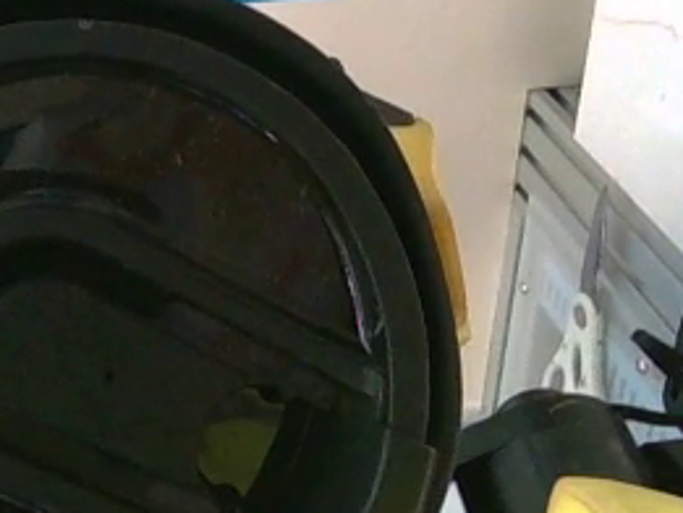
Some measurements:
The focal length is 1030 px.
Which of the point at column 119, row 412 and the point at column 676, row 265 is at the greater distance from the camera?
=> point at column 676, row 265
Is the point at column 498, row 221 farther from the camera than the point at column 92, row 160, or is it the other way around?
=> point at column 498, row 221
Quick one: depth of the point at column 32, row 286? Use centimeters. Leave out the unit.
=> 9.7
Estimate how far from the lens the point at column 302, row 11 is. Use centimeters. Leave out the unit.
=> 63.4
